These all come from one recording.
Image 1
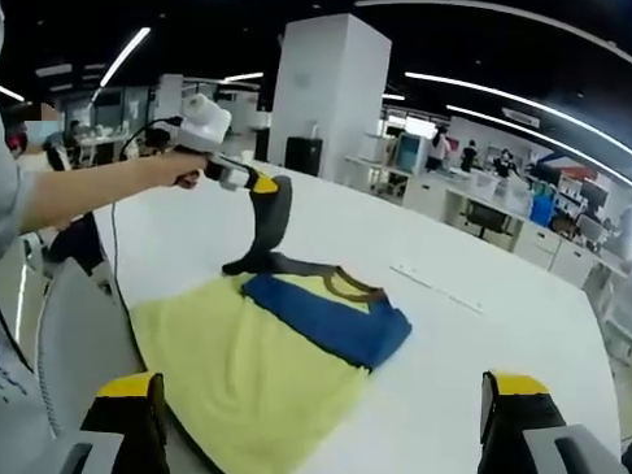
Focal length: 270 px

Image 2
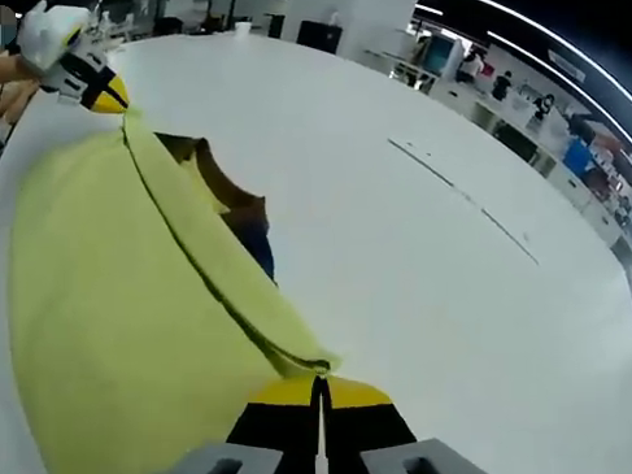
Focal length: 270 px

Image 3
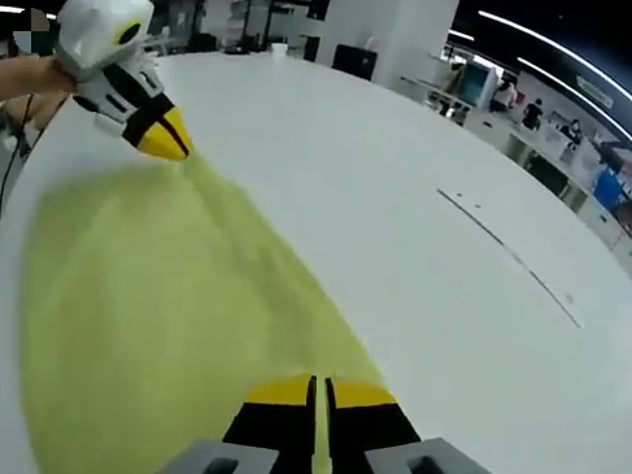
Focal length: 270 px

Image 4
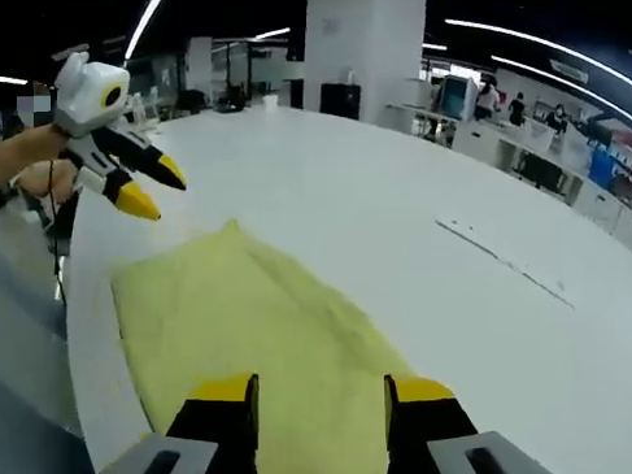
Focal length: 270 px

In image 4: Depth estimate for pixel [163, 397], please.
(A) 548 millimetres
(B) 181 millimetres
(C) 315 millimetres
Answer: B
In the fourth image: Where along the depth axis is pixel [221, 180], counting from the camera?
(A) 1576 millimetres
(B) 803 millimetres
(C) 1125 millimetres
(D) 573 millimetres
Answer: D
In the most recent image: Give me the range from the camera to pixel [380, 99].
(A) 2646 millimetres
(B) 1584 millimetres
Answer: A
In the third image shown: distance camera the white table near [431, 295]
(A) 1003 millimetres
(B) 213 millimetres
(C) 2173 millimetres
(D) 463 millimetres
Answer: B
